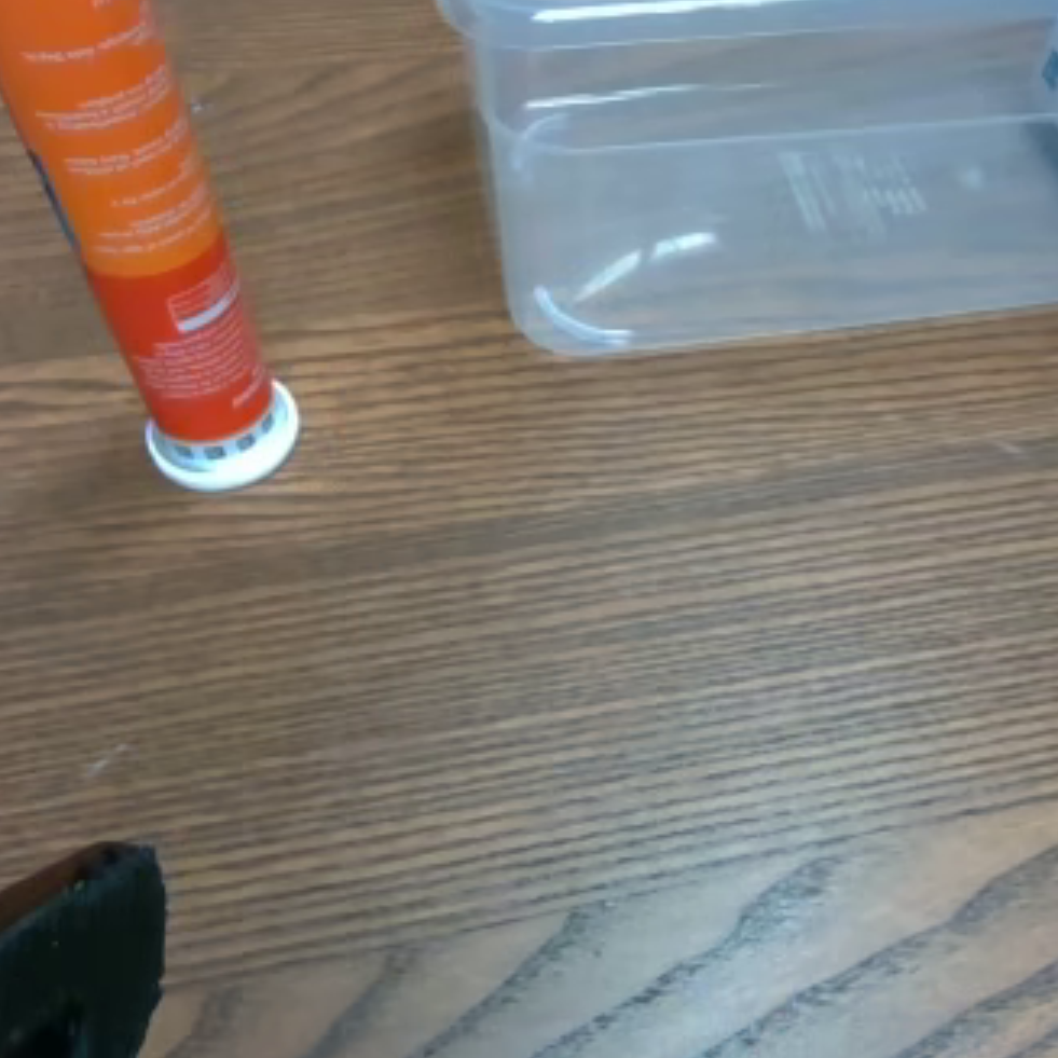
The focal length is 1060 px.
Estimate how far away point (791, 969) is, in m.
0.189
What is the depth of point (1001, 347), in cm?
28.3
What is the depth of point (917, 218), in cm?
25.2
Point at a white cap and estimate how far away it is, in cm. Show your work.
Pixel: (228, 464)
Edge pixels: (160, 465), (299, 421)
Size in pixels = sqrt((299 - 160)**2 + (465 - 421)**2) = 146 px
Real size ~ 3.2 cm
Distance from the camera = focal length * real size / size in pixels = 1060 * 3.2 / 146 = 23.2 cm
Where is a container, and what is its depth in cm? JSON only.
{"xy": [781, 137], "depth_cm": 22.0}
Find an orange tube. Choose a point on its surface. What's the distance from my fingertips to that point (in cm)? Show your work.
Where the fingertips would meet: pixel (649, 906), depth ~ 9.5 cm
Orange tube: pixel (56, 1), depth ~ 15.5 cm
Ahead = object depth - fingertip depth = 15.5 - 9.5 = 6.0 cm
Right of the fingertips ~ -8.9 cm
Down from the fingertips ~ -11.3 cm
Total distance = sqrt(ahead**2 + right**2 + down**2) = sqrt(6.0**2 + (-8.9)**2 + (-11.3)**2) = 15.6 cm
